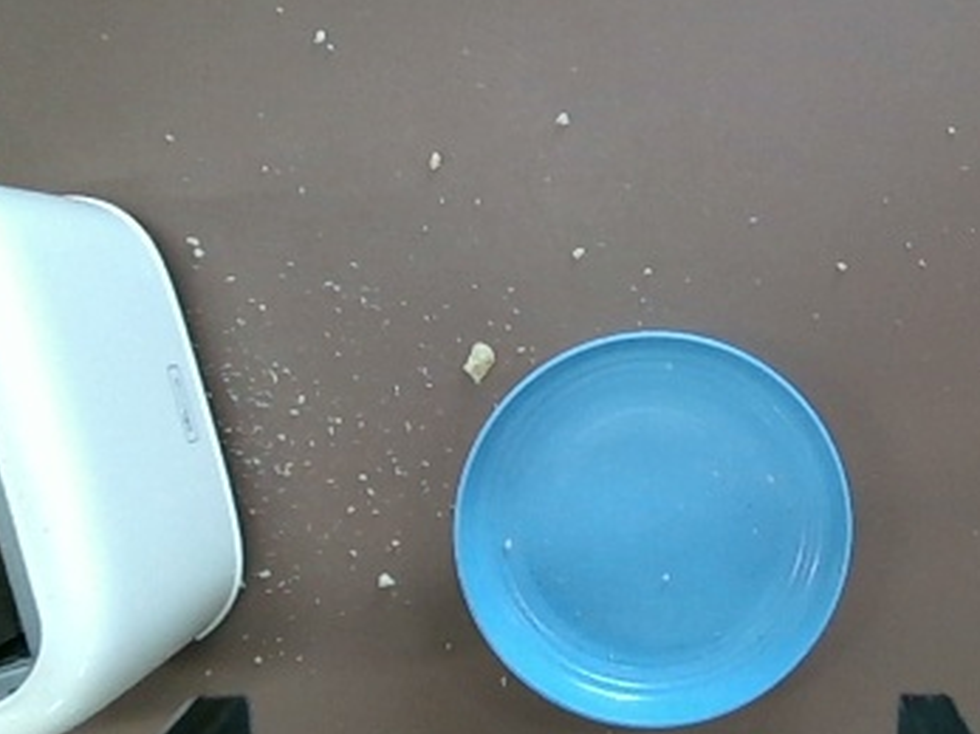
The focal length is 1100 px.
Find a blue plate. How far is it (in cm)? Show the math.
Position in the image: (653, 526)
Edges: (513, 669), (794, 388)
Apparent span = sqrt((794 - 513)**2 + (669 - 388)**2) = 397 px
True span ~ 19.8 cm
Distance from the camera = focal length * true span / apparent span = 1100 * 19.8 / 397 = 54.9 cm
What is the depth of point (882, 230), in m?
0.573
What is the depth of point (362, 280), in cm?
56.1
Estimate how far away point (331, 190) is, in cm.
56.0
